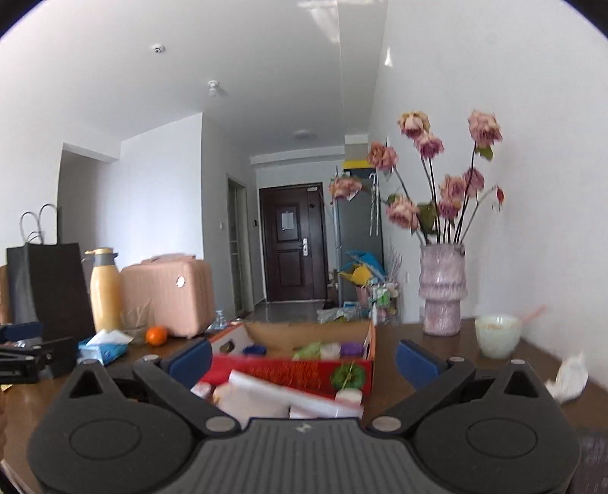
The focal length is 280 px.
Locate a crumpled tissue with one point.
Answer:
[570, 378]

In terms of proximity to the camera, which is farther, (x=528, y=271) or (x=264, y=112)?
(x=264, y=112)

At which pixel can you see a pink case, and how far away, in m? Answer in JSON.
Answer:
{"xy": [167, 296], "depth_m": 0.771}

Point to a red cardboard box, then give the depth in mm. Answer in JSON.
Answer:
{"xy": [288, 371], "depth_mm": 442}

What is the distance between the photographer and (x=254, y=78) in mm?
2250

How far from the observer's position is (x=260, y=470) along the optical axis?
0.04 metres

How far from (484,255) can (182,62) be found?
8.626 ft

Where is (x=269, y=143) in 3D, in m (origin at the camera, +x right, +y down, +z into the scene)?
(-0.562, -2.066, 4.110)

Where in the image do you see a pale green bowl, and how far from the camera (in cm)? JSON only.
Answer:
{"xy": [496, 334], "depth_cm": 46.2}

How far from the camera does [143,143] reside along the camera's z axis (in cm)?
294.9

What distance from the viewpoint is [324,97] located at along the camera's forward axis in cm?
273.0

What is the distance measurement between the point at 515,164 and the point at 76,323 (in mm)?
1217

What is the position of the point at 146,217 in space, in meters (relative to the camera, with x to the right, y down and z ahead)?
(-1.939, -0.691, 3.005)

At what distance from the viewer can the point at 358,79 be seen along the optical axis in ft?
7.22

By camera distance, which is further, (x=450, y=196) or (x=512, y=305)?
(x=512, y=305)

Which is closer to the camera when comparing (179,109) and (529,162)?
(529,162)

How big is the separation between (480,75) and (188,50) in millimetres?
2217

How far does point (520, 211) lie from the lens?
543 millimetres

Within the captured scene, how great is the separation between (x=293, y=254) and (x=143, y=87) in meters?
3.69

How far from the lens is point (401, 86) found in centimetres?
144.4

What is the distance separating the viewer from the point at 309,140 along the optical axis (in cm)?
410.7
